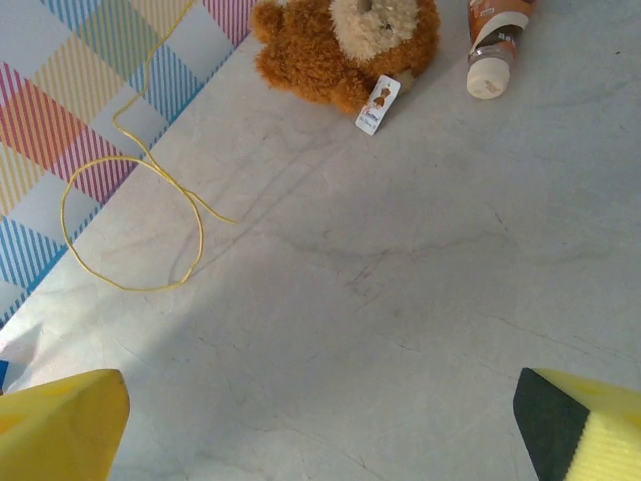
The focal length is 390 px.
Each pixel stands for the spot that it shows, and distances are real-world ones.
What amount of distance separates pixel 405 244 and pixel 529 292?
95mm

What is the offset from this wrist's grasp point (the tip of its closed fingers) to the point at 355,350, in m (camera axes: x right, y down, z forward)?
(0.027, 0.044, 0.196)

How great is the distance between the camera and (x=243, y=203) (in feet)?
1.42

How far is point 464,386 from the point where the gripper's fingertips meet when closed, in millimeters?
184

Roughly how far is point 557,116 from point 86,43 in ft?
1.92

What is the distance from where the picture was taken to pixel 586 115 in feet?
0.95

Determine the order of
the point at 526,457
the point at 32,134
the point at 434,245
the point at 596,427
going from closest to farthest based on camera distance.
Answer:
the point at 596,427
the point at 526,457
the point at 434,245
the point at 32,134

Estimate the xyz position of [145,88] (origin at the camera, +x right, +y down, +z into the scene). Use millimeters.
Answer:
(-267, -240, 613)

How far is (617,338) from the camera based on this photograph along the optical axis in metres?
0.22

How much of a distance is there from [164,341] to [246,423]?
13.6 centimetres

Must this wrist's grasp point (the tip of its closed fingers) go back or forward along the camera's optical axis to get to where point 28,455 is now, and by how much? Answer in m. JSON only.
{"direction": "back", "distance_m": 0.029}

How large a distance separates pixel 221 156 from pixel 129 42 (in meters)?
0.25

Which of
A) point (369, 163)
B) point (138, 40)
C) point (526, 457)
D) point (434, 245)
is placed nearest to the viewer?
point (526, 457)

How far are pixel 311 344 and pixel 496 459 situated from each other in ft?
0.47

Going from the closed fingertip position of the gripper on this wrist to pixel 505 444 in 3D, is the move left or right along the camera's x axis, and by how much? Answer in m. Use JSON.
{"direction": "right", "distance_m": 0.105}

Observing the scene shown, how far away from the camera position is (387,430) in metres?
0.25

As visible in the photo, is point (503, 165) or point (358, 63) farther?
point (358, 63)

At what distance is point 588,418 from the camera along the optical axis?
2.74 inches

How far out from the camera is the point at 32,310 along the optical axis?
54.8cm

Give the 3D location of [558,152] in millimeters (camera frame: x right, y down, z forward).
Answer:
(178, -65, 287)

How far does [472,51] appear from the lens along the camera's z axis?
0.33 m

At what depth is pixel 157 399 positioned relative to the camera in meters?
0.36

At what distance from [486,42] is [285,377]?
31.8cm

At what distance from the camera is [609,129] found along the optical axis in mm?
276

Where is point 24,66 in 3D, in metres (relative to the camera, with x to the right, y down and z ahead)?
(-0.379, -0.228, 0.508)
